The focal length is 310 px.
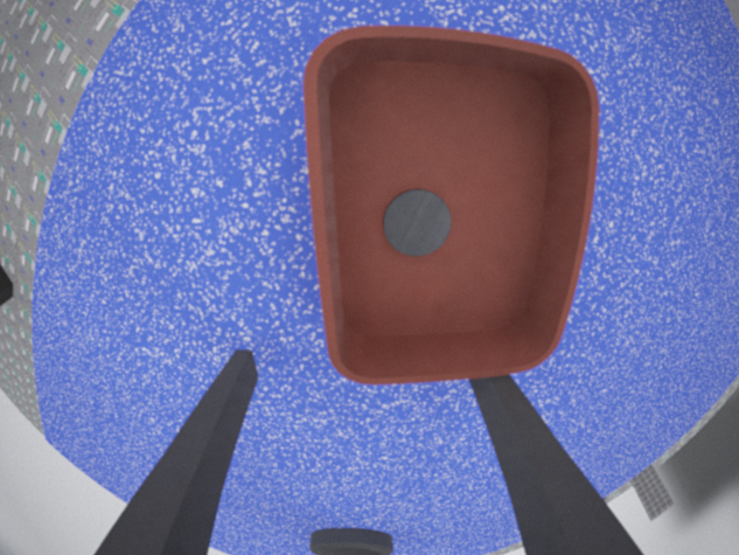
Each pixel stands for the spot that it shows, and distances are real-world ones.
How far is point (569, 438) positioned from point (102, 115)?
340mm

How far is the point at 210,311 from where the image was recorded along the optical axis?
0.407 ft

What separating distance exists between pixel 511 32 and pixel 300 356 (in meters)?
0.160

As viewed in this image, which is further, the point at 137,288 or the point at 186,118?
the point at 137,288

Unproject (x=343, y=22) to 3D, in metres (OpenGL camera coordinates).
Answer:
(-0.009, 0.085, -0.078)

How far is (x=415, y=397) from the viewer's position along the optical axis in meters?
0.145

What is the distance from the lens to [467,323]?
0.403ft

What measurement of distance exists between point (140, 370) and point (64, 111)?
4.337 feet

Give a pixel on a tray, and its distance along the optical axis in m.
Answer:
(492,179), 0.098 m

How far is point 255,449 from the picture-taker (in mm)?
169

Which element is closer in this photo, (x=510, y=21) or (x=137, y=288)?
(x=510, y=21)

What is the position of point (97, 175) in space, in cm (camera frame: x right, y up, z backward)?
(-12.4, 4.6, -9.5)

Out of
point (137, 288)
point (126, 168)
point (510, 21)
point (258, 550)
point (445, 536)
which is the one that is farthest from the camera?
point (258, 550)

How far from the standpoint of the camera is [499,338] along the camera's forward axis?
0.119 metres

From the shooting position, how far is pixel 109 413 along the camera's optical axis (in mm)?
167

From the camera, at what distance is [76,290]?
12.0 cm

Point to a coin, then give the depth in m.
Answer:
(417, 222), 0.103 m

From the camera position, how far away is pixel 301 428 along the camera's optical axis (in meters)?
0.156

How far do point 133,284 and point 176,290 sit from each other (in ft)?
0.091
